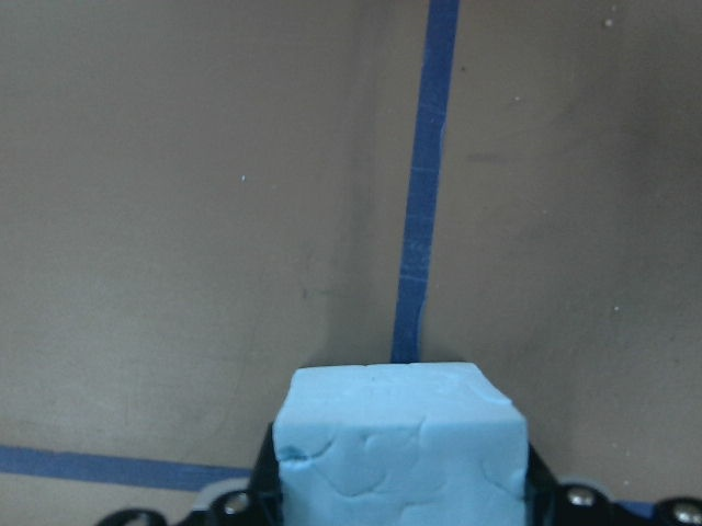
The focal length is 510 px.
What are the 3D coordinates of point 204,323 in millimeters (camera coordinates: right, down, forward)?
(-52, 21, 177)

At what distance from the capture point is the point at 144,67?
17.1cm

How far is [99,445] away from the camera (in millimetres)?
179

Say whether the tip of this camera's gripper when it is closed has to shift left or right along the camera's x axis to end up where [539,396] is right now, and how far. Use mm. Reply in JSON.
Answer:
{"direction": "right", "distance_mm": 54}

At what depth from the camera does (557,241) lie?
0.177 m

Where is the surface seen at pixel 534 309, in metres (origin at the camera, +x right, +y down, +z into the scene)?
(0.063, 0.016, 0.178)

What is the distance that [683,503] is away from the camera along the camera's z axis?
0.101 metres

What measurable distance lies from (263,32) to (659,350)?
176 mm

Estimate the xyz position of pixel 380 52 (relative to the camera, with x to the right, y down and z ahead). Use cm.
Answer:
(0.9, -7.1, 17.2)

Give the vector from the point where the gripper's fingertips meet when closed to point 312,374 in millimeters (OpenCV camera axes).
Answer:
(-25, -21, 8)

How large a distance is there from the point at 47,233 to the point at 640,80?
20.9 cm

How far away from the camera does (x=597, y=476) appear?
18.2cm

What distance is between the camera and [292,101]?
173mm

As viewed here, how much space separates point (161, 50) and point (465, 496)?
16.4 cm

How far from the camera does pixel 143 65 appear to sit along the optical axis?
0.562ft

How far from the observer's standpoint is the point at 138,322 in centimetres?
17.7

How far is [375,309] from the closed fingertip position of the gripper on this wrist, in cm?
4.5

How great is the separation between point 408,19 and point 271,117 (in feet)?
0.186

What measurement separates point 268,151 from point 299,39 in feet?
0.127

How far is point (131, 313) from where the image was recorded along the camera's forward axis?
0.579 ft

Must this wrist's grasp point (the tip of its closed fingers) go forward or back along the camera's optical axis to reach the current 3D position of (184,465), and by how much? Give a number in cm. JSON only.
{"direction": "forward", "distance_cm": 2.0}

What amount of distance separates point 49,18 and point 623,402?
23.8 centimetres
